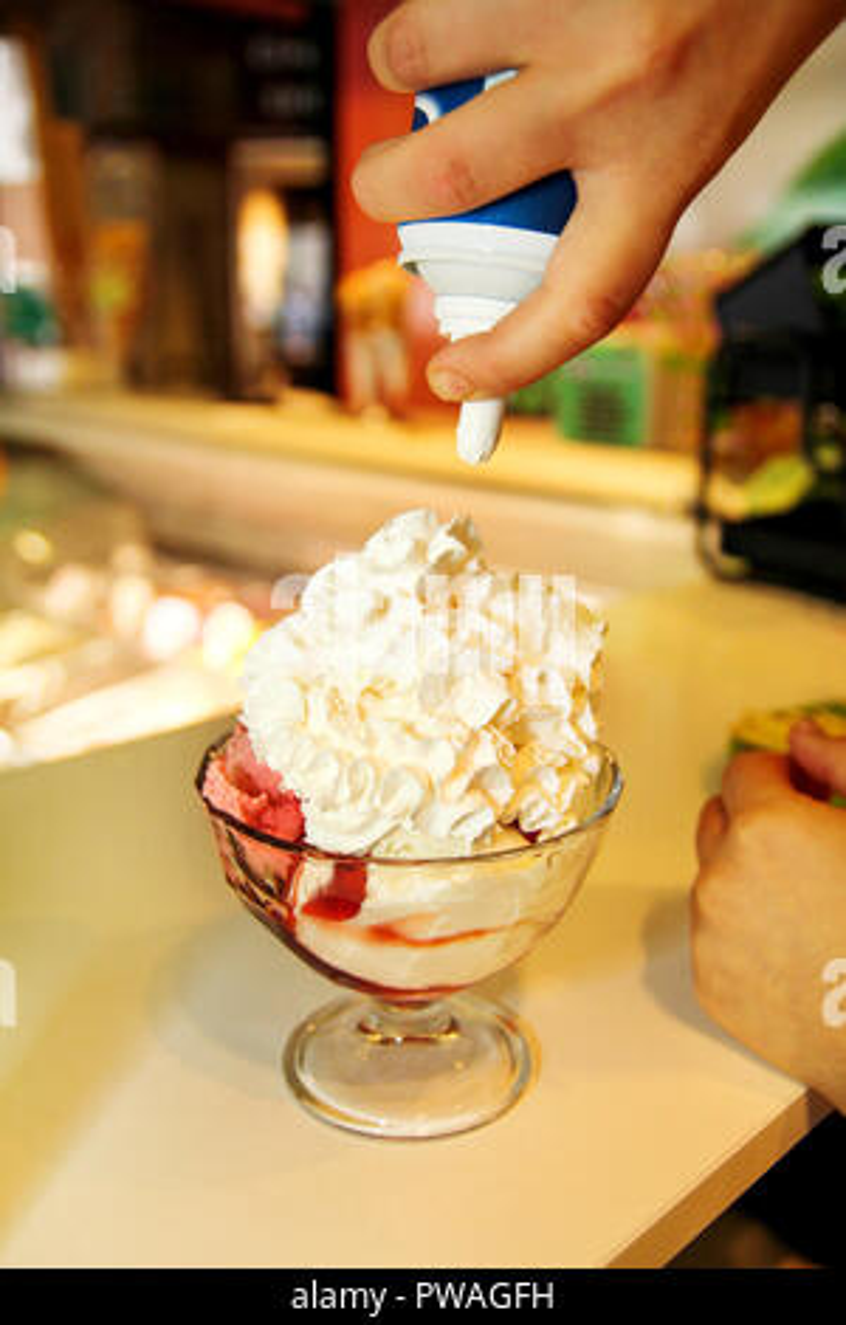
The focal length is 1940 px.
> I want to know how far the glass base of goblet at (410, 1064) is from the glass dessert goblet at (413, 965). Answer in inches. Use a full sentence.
The 3D distance between the glass base of goblet at (410, 1064) and the glass dessert goblet at (413, 965) comes to 2.2 inches.
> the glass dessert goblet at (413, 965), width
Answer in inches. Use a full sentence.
The real width of the glass dessert goblet at (413, 965) is roughly 4.8 inches.
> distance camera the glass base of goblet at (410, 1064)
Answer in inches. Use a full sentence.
From the viewpoint of this photo, the glass base of goblet at (410, 1064) is 22.8 inches away.
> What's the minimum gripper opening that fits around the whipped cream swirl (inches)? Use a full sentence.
The real width of the whipped cream swirl is roughly 3.7 inches.
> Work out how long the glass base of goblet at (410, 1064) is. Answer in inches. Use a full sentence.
At its longest, the glass base of goblet at (410, 1064) measures roughly 2.9 inches.
